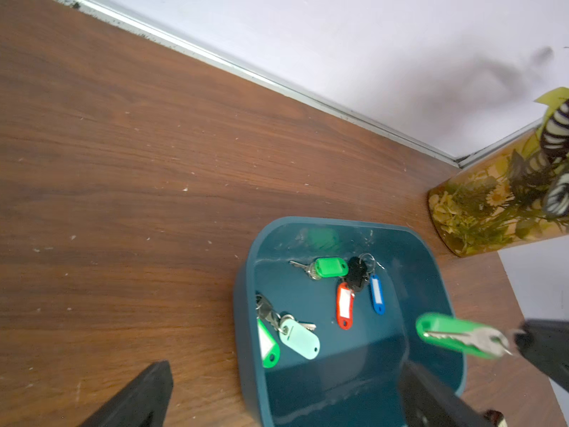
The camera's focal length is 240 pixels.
pixel (x=264, y=77) camera distance: 366 mm.
pixel (x=233, y=35) depth (from camera): 328 mm.
closer to camera (pixel (x=152, y=17) vs pixel (x=219, y=303)): Pixel (x=219, y=303).
range pixel (x=117, y=364) to pixel (x=152, y=17): 346 mm.
